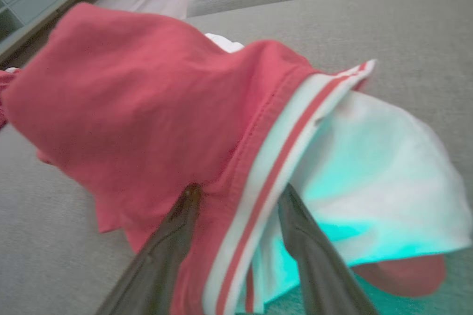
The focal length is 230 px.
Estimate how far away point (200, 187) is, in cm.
10.3
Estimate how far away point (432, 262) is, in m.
0.087
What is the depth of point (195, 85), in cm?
9.0
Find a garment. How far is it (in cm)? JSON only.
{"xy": [154, 112], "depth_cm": 9.0}
